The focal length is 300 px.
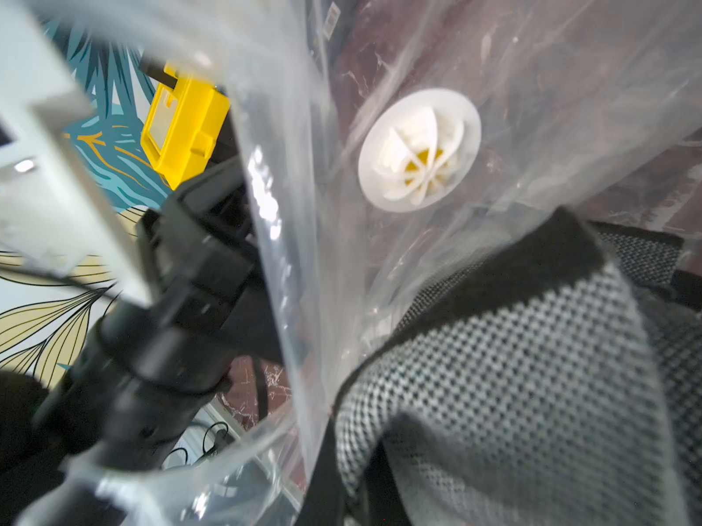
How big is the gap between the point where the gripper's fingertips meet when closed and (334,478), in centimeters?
2.9

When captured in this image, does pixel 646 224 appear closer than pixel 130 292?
No

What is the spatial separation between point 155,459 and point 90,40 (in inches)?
24.64

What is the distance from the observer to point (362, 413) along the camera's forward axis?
6.1cm

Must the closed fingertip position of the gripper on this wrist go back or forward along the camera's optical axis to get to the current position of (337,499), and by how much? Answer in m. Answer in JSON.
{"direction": "back", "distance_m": 0.034}

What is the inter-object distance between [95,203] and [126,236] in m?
0.014

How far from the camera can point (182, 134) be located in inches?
15.49

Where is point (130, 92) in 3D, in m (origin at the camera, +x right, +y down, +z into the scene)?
(-0.389, -0.281, 0.512)

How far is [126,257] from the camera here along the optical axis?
0.101 metres

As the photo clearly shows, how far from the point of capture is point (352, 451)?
6.1 centimetres

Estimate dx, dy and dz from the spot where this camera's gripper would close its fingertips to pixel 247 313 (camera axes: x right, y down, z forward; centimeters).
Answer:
(-3.8, -3.2, 1.2)

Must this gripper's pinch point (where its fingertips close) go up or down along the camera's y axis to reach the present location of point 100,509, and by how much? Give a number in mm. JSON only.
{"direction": "down", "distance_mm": 45}

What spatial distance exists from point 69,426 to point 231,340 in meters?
0.074

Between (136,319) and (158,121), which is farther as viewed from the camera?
(158,121)

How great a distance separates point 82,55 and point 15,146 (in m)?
0.579

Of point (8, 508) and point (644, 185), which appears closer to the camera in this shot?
point (8, 508)

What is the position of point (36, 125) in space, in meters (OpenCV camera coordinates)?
(-0.086, -0.035, 0.079)

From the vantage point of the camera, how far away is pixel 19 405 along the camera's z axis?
10.0cm

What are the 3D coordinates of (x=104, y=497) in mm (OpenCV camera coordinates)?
(-101, 90, 121)

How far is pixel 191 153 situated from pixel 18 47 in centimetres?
36.6

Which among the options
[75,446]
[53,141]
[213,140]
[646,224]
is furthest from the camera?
[213,140]

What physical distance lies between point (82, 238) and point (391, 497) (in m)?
0.116

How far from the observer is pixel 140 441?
12.2 centimetres

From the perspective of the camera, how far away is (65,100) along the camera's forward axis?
0.273 ft

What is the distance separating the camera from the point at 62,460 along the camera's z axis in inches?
4.31

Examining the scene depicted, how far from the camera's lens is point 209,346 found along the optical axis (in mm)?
122

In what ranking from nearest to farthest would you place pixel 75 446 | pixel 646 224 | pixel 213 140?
pixel 75 446 < pixel 646 224 < pixel 213 140
